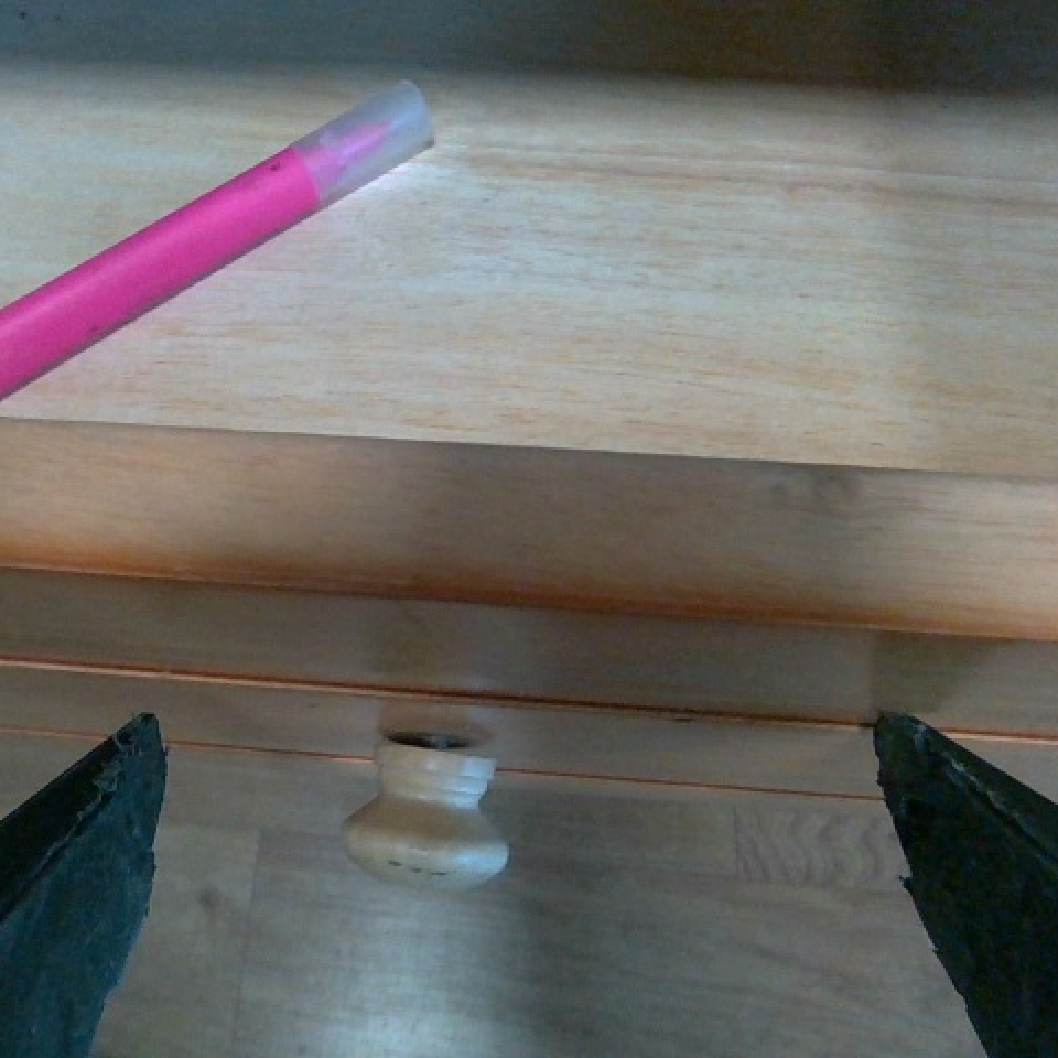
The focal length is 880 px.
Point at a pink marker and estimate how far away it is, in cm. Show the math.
Pixel: (93, 298)
Edge pixels: (168, 216), (202, 275)
Size in pixels = sqrt((202 - 168)^2 + (275 - 216)^2) = 68 px
Actual size ≈ 1.5 cm
Depth = focal length * actual size / size in pixels = 880 * 1.5 / 68 = 19.4 cm
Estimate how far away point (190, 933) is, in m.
0.432
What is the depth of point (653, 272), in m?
0.200
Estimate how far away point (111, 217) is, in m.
0.211
